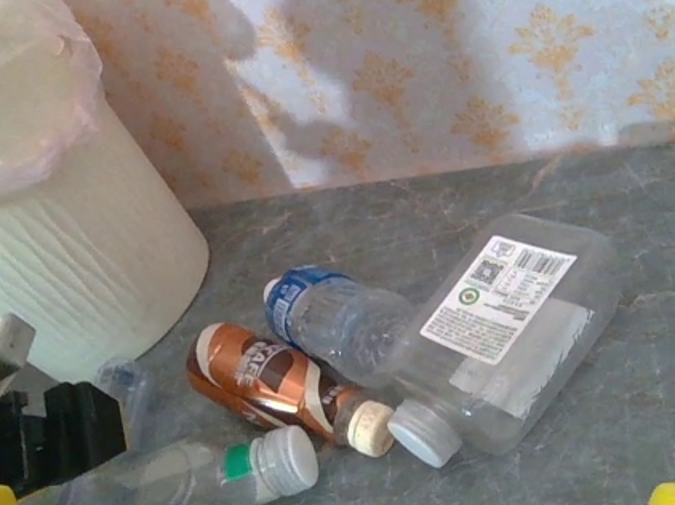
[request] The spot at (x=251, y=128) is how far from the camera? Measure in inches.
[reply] 25.5
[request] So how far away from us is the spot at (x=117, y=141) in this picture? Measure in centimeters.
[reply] 55.0
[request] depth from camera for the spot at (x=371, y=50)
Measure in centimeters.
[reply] 52.3
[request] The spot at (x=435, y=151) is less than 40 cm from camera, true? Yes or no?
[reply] no
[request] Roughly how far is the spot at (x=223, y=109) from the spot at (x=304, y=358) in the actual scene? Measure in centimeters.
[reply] 32.4
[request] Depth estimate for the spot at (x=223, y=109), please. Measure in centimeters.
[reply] 64.3
